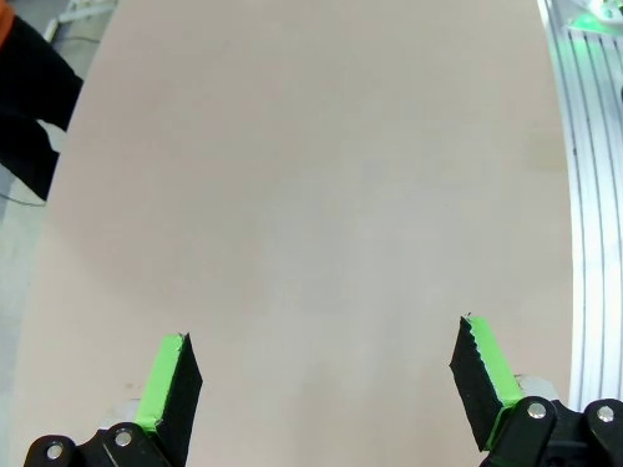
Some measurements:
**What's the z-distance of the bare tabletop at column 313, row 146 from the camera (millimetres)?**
Roughly 477 millimetres

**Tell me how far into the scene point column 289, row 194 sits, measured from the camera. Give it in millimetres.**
Roughly 466 millimetres

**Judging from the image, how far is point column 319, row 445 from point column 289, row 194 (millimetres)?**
Roughly 251 millimetres

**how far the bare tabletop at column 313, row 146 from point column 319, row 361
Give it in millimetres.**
Roughly 223 millimetres

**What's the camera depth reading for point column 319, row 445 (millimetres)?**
Roughly 389 millimetres

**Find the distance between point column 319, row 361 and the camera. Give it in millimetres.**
Roughly 412 millimetres

